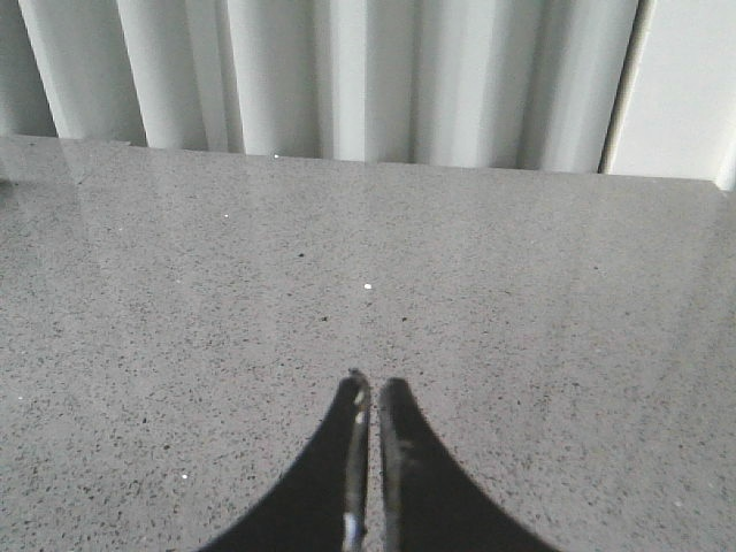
Input: Please tell me the depth of the point at (327,376) as seen from the camera.
A. 57.1 cm
B. 37.4 cm
Output: B
Input: Estimate the real-world distance between the point at (551,69) and the point at (153,359).
A. 49.5 cm
B. 93.3 cm
Output: A
Input: Please estimate how far the point at (367,83) lies from the point at (718,166).
A. 39.3 cm
B. 18.3 cm
Output: A
Input: Measure the point at (659,112) to the point at (327,376), straight line.
A. 25.1 cm
B. 46.4 cm
Output: B
Input: Depth to the point at (556,273), please.
A. 23.0 cm
B. 11.0 cm
C. 5.3 cm
D. 48.1 cm
Output: D
Input: depth from camera for the point at (551,69)
A. 29.4 cm
B. 14.1 cm
C. 61.4 cm
Output: C
Input: Depth check: is the point at (153,359) in front of the point at (367,83) from the camera's point of view?
A. No
B. Yes
Output: B
